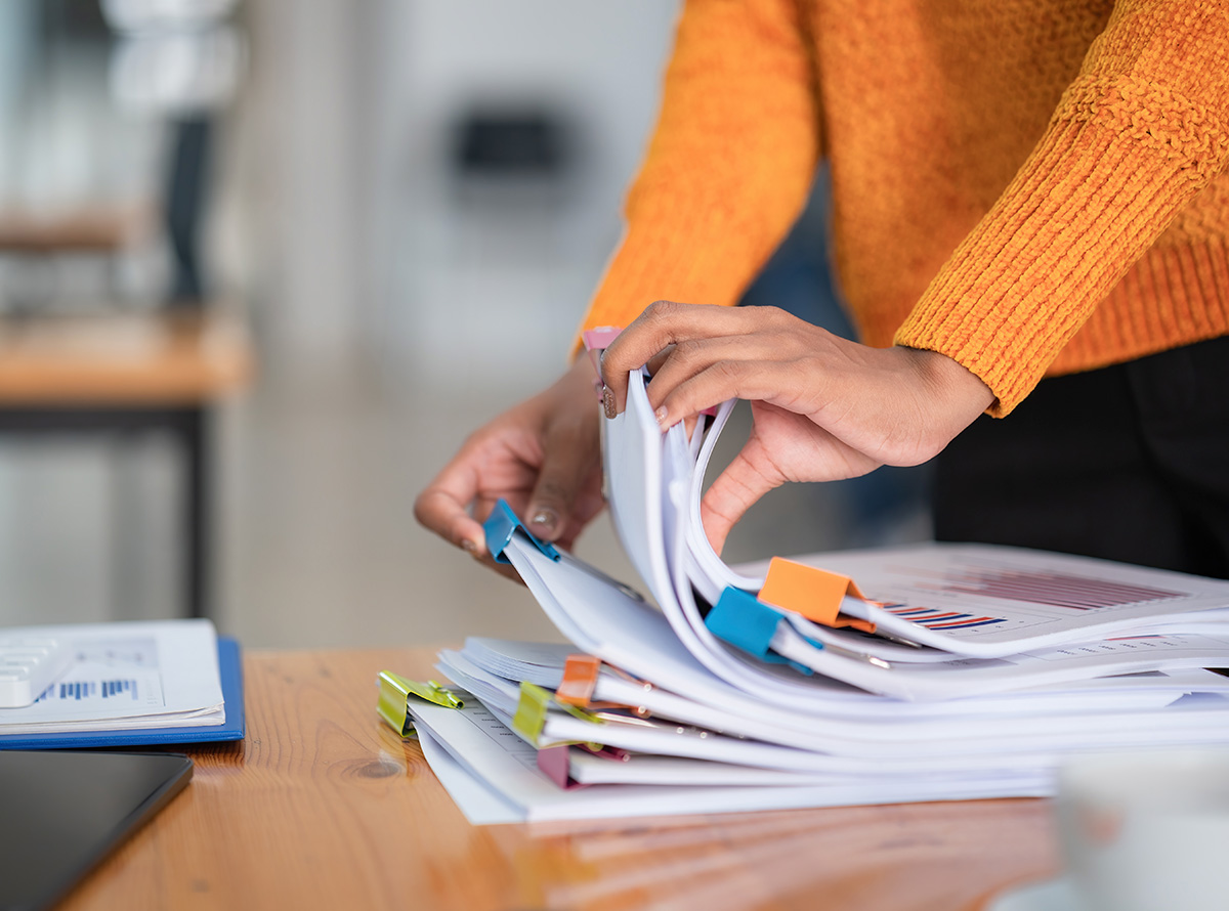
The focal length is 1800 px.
What's the length of the vector from the orange binder clip at (811, 593) to the blue binder clip at (749, 626) (cm)? Reply in plain English.
From the orange binder clip at (811, 593) to the blue binder clip at (749, 626) it is 2.8 cm.

